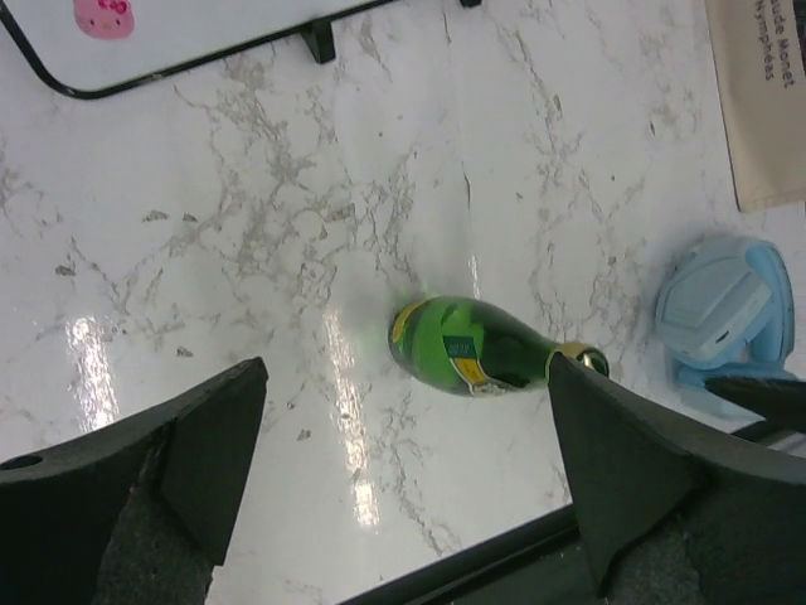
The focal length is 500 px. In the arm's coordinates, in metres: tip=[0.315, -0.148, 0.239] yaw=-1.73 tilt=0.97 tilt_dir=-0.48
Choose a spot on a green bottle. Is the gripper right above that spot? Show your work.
Green bottle: at (460, 345)
Spot straight below the gripper: (277, 335)
Gap right in the image ≈ 0.094 m
Gap up in the image ≈ -0.004 m
Image right, in the arm's axes = (cos(yaw), sin(yaw)) = (cos(-1.73), sin(-1.73)) = (-0.159, -0.987)
Image up, in the arm's axes = (-sin(yaw), cos(yaw)) = (0.987, -0.159)
Move = gap right * image right + gap up * image up = 0.094 * (-0.159, -0.987) + (-0.004) * (0.987, -0.159) = (-0.019, -0.092) m
Goal = tip + move = (0.315, -0.148) + (-0.019, -0.092) = (0.296, -0.240) m
Distance to move = sqrt((-0.019)^2 + (-0.092)^2) = 0.094 m
Lined up (within 0.02 m)? 0.094 >= 0.02, so no
